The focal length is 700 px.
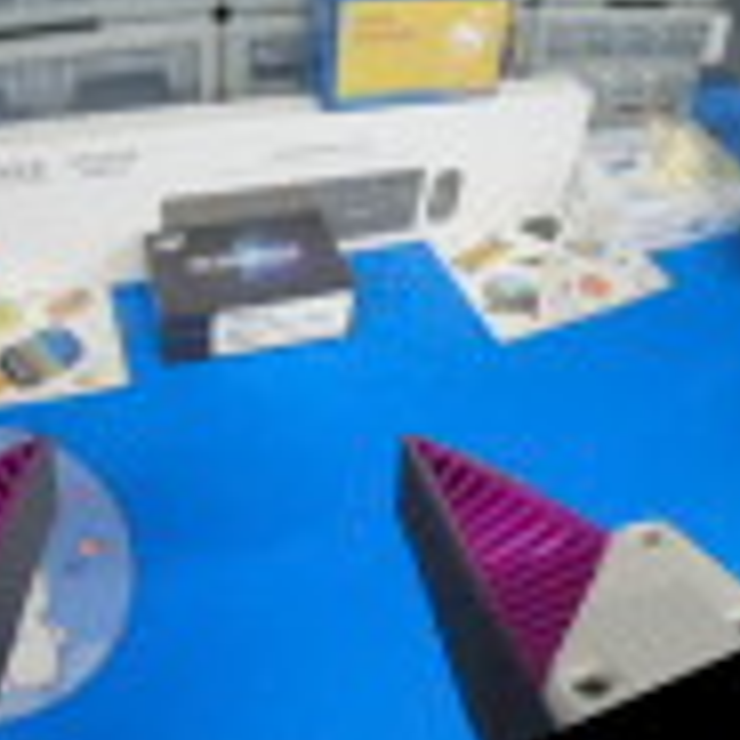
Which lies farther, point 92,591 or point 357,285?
point 357,285

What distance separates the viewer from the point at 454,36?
484 millimetres

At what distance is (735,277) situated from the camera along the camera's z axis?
2.155ft

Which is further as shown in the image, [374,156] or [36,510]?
[374,156]

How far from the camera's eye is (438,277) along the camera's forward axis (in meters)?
0.60

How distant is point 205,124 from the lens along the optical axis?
46.7 cm

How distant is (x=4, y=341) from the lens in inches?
19.03

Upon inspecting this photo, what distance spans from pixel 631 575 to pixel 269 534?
34.4 cm

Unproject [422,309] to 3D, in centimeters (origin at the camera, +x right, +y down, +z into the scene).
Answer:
(4.3, -4.7, 57.3)

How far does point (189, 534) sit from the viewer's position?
1.366ft

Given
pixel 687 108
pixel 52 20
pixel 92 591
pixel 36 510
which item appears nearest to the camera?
pixel 36 510

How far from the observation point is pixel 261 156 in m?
0.50

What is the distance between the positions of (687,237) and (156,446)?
54.9cm

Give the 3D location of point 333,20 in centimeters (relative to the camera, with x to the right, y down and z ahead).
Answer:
(-1.9, -23.8, 44.2)

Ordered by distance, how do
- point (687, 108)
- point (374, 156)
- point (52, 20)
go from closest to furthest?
point (52, 20)
point (374, 156)
point (687, 108)

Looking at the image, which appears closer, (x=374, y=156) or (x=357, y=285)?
(x=374, y=156)

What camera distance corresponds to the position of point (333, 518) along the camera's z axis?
441 millimetres

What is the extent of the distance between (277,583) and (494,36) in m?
0.42

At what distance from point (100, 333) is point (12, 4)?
0.26 meters

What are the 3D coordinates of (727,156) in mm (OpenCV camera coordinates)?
(411, -200, 688)

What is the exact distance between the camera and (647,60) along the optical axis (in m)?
0.68

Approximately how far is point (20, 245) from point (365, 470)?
30.3cm

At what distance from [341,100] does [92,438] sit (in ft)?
0.98
